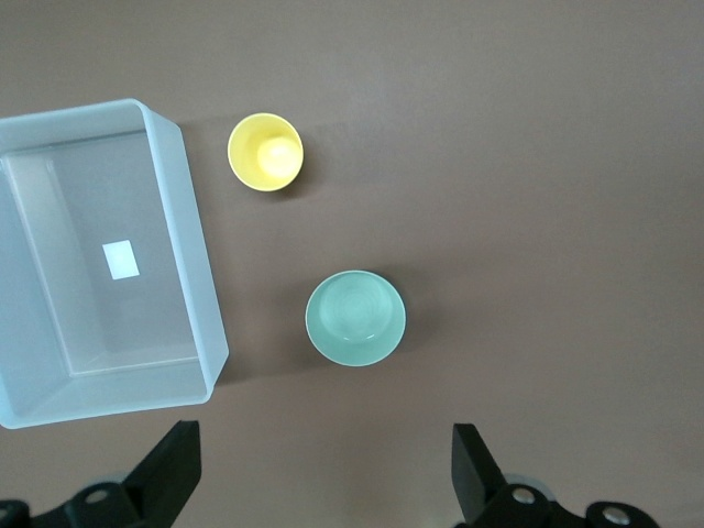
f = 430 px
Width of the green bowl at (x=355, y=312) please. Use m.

About 0.123 metres across.

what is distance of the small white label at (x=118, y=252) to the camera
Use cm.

53.6 centimetres from the camera.

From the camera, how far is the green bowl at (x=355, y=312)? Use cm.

That's 55.3 centimetres.

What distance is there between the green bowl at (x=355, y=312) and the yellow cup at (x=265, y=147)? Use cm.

Straight line: 23.2 centimetres.

